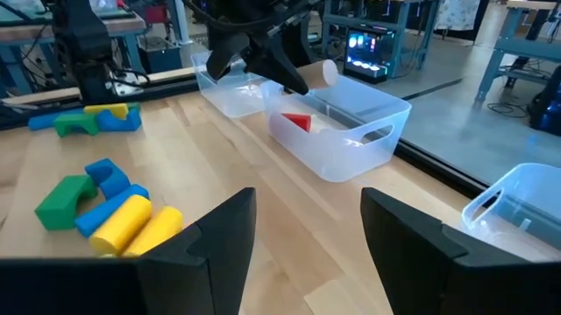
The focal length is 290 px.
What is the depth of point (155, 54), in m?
2.22
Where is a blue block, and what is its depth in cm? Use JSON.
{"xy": [110, 178], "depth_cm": 33.8}
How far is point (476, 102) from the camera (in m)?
2.79
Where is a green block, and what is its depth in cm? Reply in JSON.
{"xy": [55, 211], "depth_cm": 29.8}
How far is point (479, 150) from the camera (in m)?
2.06
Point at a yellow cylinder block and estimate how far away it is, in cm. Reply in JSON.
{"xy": [124, 224], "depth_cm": 27.7}
